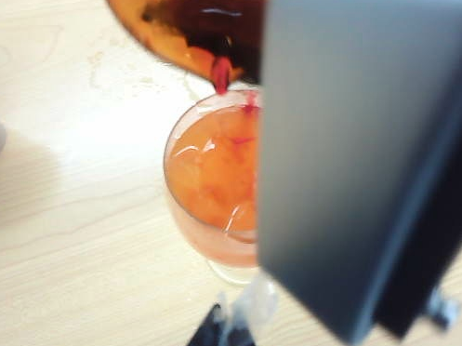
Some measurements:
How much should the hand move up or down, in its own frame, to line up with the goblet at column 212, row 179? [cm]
2.1 down
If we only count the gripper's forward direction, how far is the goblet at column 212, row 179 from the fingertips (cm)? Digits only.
9.2
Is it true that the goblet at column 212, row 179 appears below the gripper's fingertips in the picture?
no
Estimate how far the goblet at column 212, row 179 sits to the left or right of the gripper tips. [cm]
1.5 left
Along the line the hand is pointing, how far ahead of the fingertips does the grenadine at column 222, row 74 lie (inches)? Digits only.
2.3
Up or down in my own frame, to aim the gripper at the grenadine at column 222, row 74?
up
